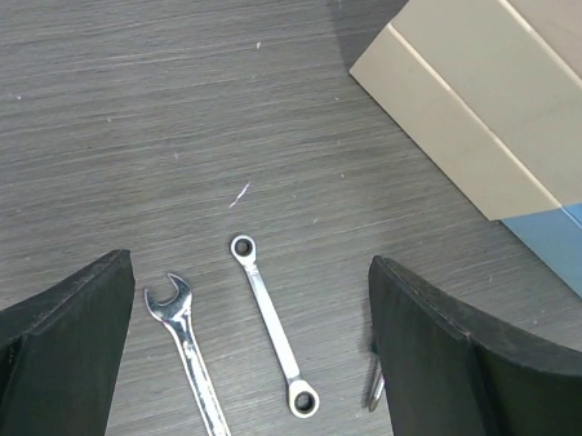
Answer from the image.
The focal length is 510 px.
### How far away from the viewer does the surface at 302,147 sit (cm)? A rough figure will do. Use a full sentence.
From the viewpoint of this photo, the surface at 302,147 is 40 centimeters away.

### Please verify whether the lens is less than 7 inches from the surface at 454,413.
Yep

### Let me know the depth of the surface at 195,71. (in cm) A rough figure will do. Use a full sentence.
From where the picture was taken, the surface at 195,71 is about 38 centimeters away.

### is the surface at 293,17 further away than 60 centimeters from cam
Nope

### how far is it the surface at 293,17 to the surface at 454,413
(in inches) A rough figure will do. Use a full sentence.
Going straight from the surface at 293,17 to the surface at 454,413 covers 15 inches.

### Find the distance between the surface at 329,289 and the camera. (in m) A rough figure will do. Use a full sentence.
Seen from the camera, the surface at 329,289 lies at a depth of 0.39 meters.

